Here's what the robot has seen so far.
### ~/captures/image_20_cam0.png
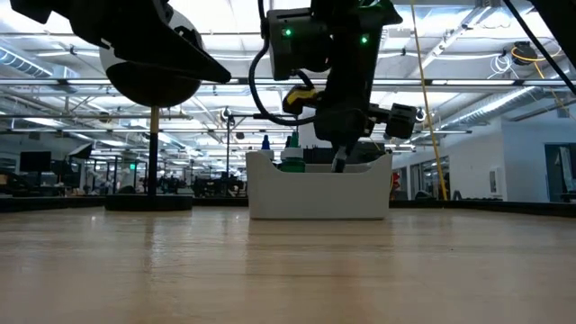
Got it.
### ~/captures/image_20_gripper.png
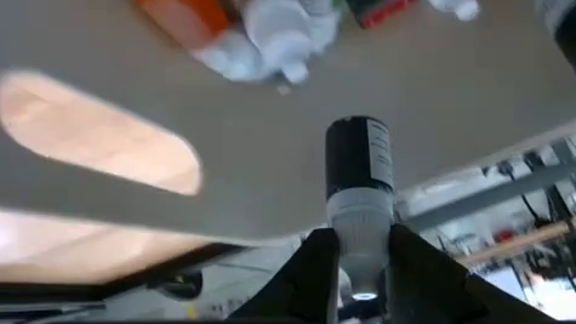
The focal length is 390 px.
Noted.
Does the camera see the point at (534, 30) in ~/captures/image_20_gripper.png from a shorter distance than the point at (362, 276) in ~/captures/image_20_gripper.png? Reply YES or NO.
NO.

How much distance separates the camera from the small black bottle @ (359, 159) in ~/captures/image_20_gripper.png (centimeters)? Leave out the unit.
10.0

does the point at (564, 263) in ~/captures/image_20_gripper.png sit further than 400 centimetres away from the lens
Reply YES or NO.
NO.

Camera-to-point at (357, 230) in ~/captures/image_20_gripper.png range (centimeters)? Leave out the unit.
9.3

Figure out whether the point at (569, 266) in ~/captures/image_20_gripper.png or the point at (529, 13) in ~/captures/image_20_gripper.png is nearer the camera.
point at (529, 13) in ~/captures/image_20_gripper.png

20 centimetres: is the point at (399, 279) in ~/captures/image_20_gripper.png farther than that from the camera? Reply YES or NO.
NO.

